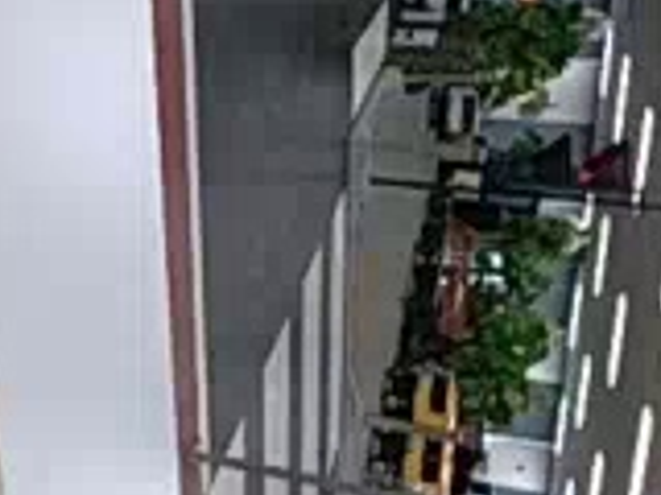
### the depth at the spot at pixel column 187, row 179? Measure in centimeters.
That's 323.1 cm.

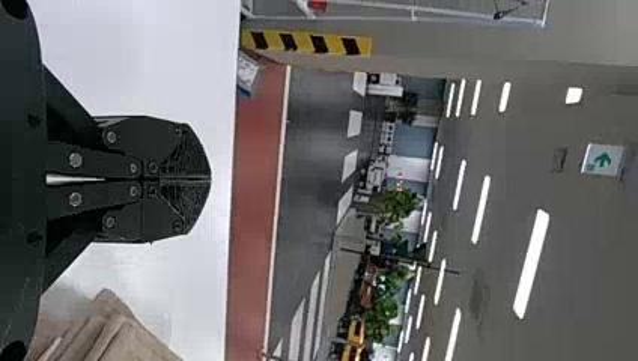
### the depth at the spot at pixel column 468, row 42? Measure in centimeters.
That's 168.5 cm.

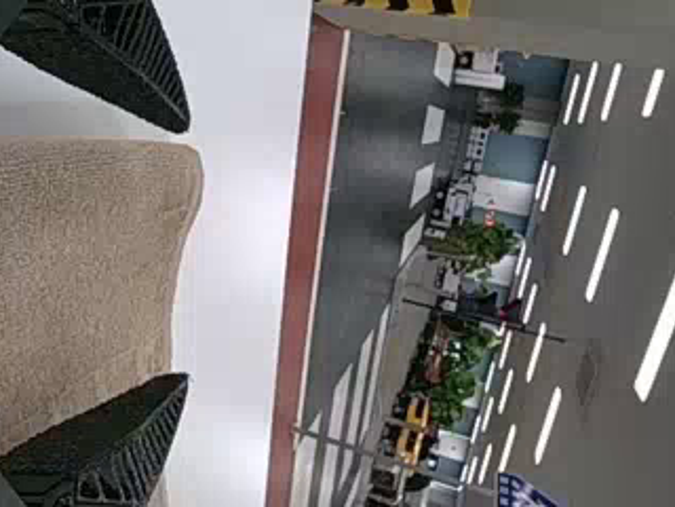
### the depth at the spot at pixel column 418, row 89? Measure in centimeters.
That's 542.7 cm.

